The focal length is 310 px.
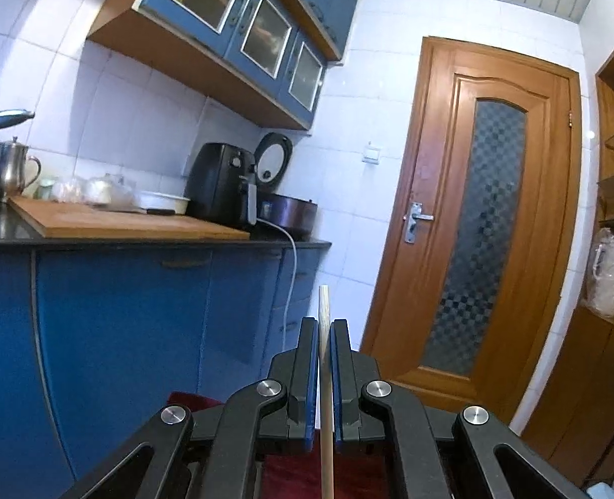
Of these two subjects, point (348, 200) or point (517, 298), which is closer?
point (517, 298)

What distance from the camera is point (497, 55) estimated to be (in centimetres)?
109.1

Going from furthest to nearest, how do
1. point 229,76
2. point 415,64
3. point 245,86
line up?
1. point 415,64
2. point 245,86
3. point 229,76

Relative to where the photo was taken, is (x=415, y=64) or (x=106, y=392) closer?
(x=106, y=392)

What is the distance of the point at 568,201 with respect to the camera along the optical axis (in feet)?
3.30

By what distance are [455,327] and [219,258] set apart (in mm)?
1041

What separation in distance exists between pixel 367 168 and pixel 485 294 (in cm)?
78.9

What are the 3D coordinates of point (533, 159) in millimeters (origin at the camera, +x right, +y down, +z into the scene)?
(1004, -401, 1068)

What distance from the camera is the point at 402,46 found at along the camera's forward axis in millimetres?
1294

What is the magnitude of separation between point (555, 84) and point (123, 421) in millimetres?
2079

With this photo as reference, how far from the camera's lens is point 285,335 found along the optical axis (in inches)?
51.64

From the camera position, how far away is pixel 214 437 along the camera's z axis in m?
0.06

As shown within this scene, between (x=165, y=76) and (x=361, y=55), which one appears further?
(x=361, y=55)

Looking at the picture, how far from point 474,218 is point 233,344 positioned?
108.1 centimetres

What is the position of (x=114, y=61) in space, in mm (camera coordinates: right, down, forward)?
(-658, -620, 750)

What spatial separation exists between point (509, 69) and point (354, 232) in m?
1.15

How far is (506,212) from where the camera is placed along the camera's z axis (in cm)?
113.8

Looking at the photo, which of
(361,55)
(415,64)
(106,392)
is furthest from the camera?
(361,55)

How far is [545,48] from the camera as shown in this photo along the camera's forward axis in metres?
0.98

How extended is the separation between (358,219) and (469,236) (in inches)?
20.24

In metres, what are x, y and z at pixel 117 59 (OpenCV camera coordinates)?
(-0.653, -0.629, 0.754)

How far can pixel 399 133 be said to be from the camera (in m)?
1.33

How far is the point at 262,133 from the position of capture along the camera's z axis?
5.253 ft
